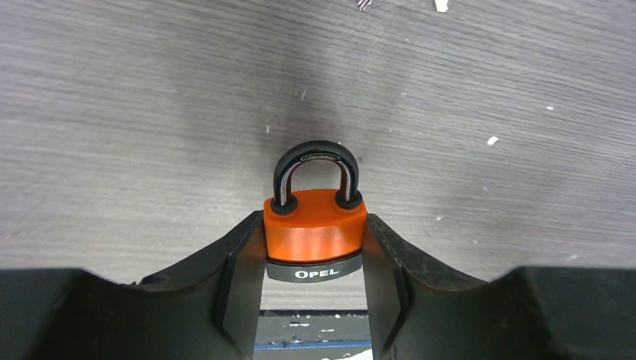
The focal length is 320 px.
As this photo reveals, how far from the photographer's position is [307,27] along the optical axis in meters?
0.116

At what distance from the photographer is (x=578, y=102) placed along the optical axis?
156 mm

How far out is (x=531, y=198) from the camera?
8.10 inches

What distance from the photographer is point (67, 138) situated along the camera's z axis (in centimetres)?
13.3

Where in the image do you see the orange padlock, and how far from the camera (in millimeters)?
(315,233), 128 millimeters

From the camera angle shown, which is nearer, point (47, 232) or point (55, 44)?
point (55, 44)

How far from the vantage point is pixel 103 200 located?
160 millimetres

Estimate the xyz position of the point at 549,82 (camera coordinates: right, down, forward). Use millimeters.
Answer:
(105, -44, 146)

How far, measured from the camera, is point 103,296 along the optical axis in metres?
0.040

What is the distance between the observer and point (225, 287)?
0.080 metres

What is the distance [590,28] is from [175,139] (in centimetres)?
17.8

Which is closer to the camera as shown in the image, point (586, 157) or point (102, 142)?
point (102, 142)

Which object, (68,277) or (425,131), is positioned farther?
(425,131)

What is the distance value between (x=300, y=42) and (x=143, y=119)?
0.234 ft

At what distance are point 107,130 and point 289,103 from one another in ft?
0.250

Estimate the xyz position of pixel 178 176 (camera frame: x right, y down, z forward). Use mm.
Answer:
(-67, -2, 156)

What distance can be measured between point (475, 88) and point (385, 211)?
0.276 ft

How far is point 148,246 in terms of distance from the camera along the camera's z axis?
18.9 cm
